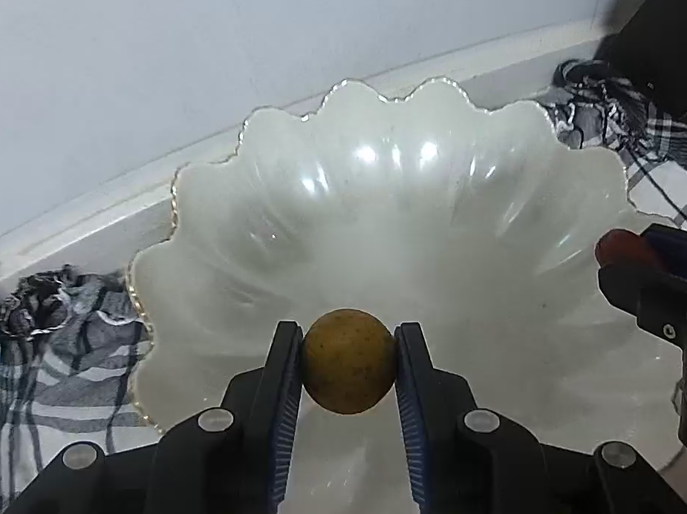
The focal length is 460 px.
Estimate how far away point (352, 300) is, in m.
0.259
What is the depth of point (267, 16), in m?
0.239
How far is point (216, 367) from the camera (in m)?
0.208
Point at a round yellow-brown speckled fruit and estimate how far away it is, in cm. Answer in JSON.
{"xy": [346, 343], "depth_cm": 10.2}
